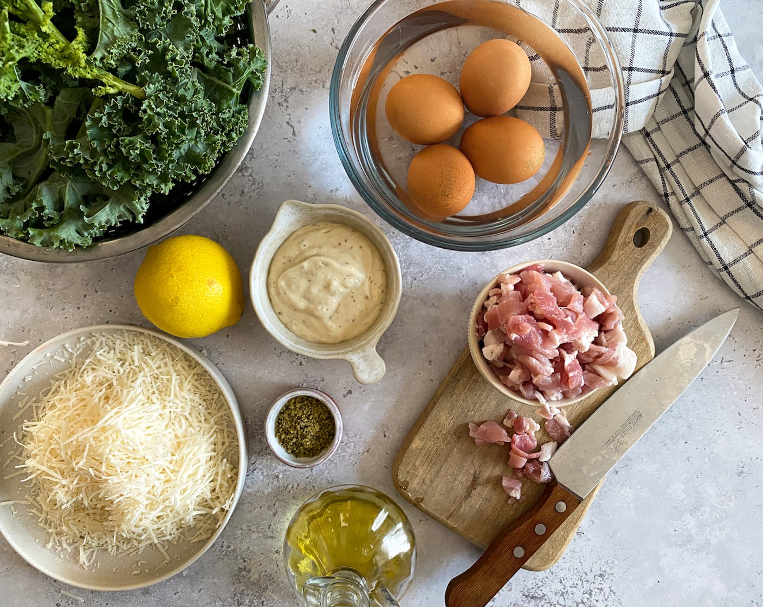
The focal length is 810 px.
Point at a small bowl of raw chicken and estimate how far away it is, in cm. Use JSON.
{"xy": [548, 334], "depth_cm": 53.0}
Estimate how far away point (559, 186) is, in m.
0.555
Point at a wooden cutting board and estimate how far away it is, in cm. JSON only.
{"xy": [471, 399], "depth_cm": 60.2}
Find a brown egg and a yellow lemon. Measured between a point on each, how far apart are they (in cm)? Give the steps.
Brown egg: pixel (503, 149), depth: about 51.7 cm
Yellow lemon: pixel (189, 286), depth: about 53.2 cm
Difference across the image: about 22.2 cm
Depth difference = 53.2 - 51.7 = 1.5 cm
Straight-line distance = sqrt(difference across the image^2 + depth difference^2) = sqrt(22.2^2 + 1.5^2) = 22.3 cm
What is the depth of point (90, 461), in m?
0.548
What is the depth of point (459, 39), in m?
0.544
